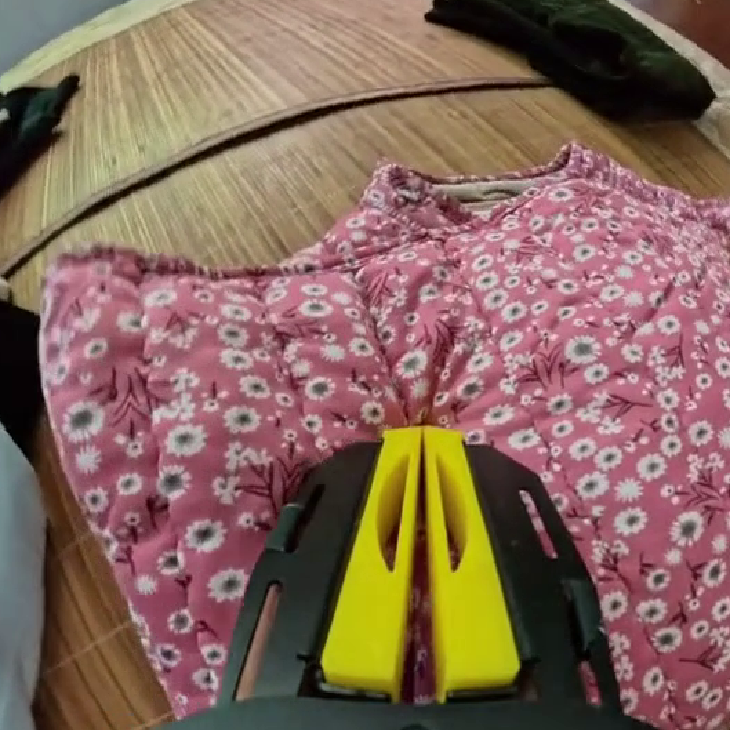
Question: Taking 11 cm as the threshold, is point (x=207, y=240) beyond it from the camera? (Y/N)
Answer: Y

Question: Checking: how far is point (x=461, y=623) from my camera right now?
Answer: 6.0 cm

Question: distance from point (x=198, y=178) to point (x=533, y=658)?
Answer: 35.0 cm

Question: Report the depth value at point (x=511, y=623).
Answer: 5.8 cm

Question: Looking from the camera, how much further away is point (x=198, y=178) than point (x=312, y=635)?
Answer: 22.7 cm

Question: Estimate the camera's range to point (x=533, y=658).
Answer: 5.1 cm

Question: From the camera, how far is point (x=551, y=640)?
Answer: 5.3 cm

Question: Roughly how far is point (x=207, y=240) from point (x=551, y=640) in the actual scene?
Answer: 28.6 cm

